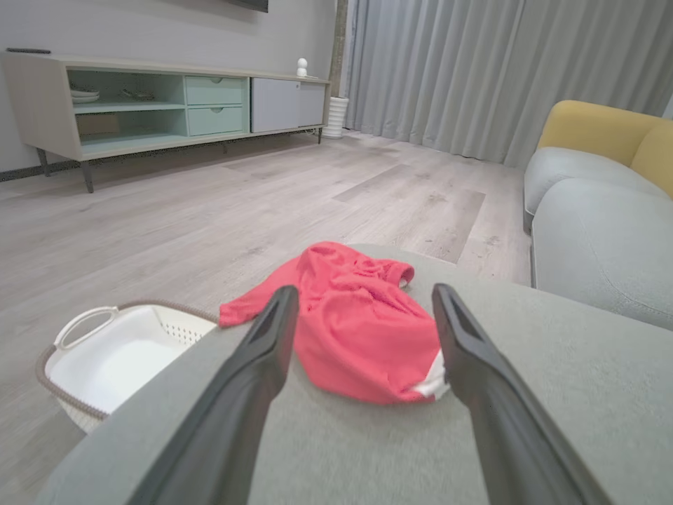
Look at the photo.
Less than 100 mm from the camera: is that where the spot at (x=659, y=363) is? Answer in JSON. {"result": false}
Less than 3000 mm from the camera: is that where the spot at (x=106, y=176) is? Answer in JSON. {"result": true}
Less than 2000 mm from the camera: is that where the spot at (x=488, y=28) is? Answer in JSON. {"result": false}
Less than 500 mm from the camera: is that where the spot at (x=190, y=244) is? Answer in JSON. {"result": false}
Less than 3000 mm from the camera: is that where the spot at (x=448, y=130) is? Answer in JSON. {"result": false}
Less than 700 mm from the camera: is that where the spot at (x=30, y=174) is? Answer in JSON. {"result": false}
